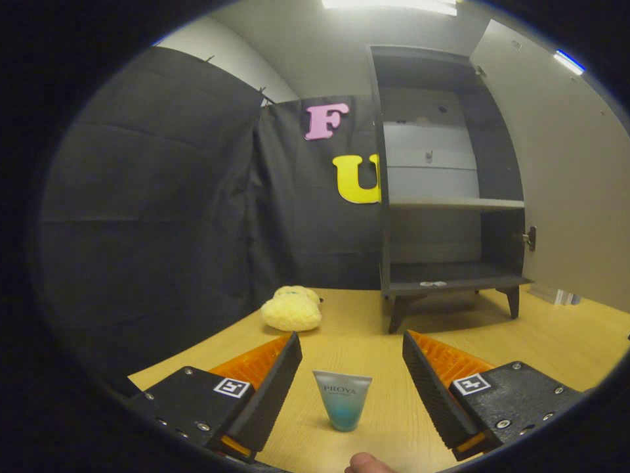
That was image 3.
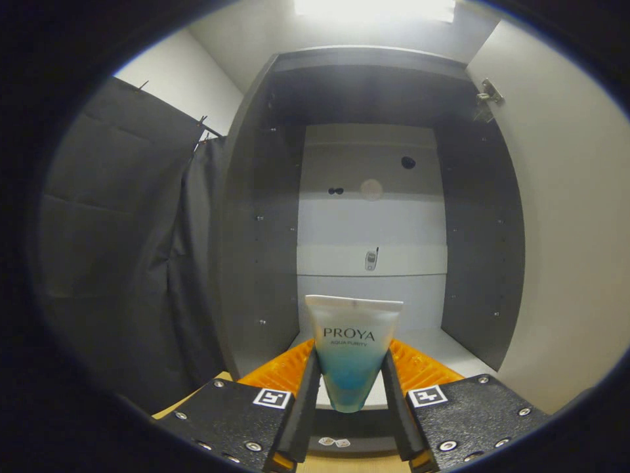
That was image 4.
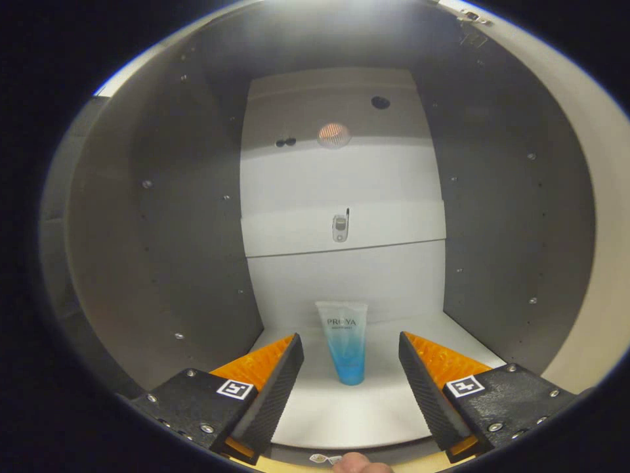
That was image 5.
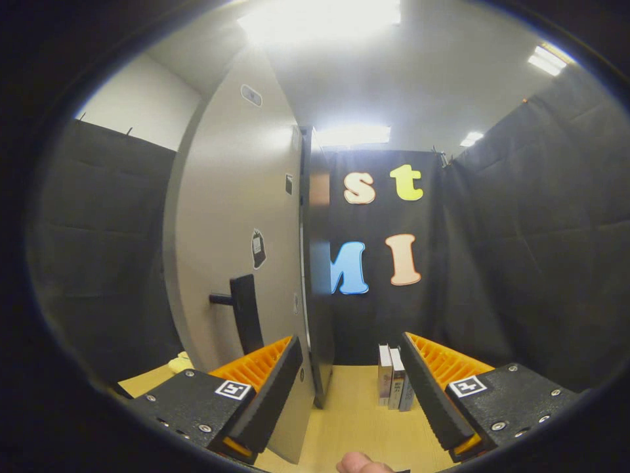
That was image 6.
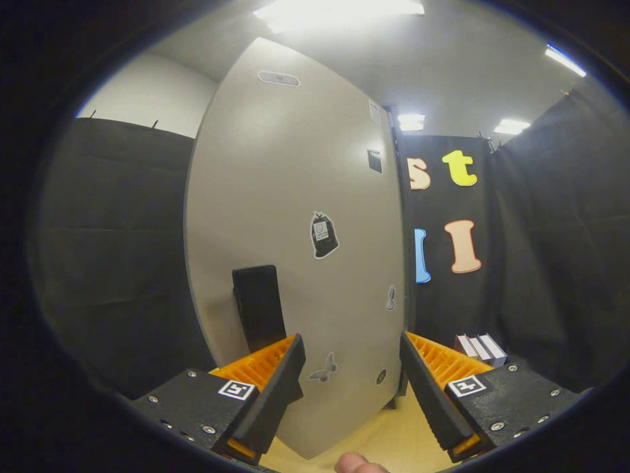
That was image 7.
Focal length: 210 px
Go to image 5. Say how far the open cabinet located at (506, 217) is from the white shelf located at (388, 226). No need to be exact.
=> around 0.19m
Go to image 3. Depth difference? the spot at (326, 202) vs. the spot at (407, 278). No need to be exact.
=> around 0.57m
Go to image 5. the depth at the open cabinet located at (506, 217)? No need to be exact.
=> around 0.16m
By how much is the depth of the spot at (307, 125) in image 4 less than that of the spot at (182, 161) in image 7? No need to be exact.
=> 0.52m
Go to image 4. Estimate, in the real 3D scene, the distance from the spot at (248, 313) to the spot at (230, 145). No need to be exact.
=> around 0.23m
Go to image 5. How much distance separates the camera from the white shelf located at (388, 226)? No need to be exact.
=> around 0.33m
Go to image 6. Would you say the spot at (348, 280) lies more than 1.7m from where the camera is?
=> nope
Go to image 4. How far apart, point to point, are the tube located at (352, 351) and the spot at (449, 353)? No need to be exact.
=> around 0.34m
